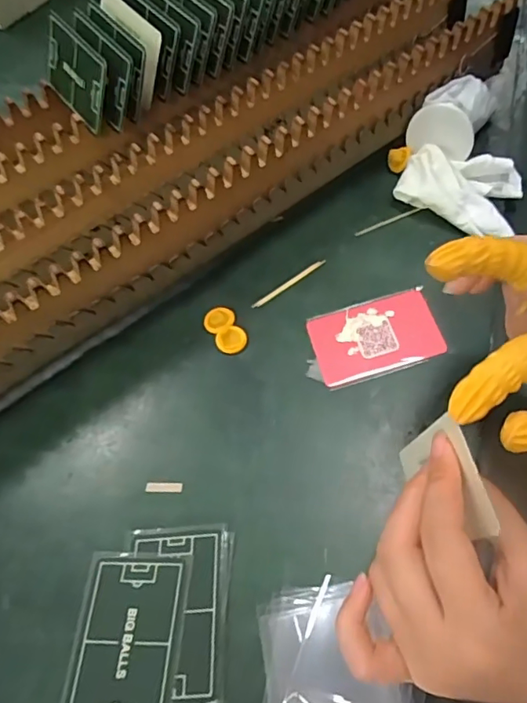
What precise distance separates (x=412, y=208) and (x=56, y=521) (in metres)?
0.33

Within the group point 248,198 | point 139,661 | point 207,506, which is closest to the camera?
point 139,661

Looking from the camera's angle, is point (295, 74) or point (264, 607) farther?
point (295, 74)

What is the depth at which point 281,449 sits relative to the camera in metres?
0.33

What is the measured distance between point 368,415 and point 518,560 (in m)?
0.14

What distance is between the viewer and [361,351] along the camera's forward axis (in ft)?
1.17

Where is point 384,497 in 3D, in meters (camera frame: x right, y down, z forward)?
(0.075, 0.087, 0.310)

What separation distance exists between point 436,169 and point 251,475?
26.3 centimetres

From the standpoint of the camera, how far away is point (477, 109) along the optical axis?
40.6 centimetres

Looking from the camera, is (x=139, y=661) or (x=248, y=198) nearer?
(x=139, y=661)

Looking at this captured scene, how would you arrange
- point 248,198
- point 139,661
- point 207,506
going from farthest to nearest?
point 248,198
point 207,506
point 139,661

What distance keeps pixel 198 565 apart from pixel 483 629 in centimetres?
16.8

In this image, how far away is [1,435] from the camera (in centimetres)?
36.8

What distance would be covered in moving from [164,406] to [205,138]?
7.54 inches

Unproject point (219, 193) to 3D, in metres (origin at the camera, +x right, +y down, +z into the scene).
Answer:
(-0.026, -0.103, 0.353)

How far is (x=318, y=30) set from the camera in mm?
437

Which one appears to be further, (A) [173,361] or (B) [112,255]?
(A) [173,361]

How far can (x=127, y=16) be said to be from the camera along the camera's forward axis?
38.9 centimetres

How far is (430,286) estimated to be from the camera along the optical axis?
0.37 metres

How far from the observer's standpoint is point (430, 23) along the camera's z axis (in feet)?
1.41

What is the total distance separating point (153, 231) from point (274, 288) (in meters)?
0.09

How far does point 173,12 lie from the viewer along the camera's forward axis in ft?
1.25

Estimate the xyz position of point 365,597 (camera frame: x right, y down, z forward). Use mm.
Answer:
(47, 111, 234)
